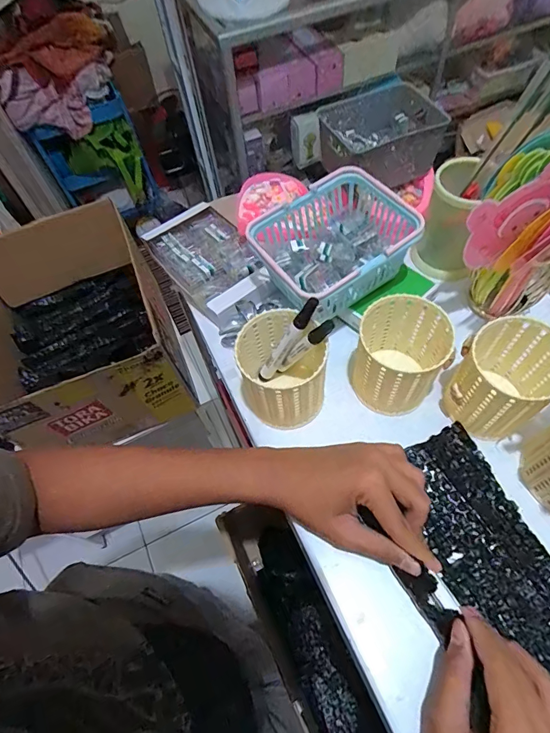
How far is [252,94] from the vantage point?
117.0 centimetres

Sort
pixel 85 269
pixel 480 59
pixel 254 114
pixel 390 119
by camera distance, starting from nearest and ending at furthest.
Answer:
pixel 390 119
pixel 85 269
pixel 254 114
pixel 480 59

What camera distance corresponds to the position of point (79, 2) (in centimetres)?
138.0

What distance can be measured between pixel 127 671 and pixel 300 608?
0.41 metres

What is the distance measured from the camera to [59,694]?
0.31 metres

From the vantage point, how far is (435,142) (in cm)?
52.3

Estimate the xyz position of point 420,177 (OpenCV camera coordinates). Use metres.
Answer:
(0.199, -0.258, 0.566)

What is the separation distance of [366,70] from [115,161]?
3.723 feet

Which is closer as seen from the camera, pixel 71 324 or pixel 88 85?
pixel 71 324

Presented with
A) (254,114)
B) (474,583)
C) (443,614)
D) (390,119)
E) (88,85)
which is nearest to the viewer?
(443,614)

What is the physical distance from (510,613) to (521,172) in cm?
37.1

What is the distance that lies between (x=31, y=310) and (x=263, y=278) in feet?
2.13

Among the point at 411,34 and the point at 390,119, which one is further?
the point at 411,34

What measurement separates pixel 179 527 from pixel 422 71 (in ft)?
5.59

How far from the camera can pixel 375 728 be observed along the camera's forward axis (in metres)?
0.63

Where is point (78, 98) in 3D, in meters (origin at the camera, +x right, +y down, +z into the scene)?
(-0.705, -0.962, 1.519)

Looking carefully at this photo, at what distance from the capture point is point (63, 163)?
1.76 metres

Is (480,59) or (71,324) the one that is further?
(480,59)

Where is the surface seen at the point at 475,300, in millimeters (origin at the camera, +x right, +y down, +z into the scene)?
(241, -79, 498)

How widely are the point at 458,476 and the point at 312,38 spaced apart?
1.32 meters

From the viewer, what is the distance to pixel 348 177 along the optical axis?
1.536ft

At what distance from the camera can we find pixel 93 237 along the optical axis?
0.83 meters

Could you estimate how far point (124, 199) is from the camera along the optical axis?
2.07 m
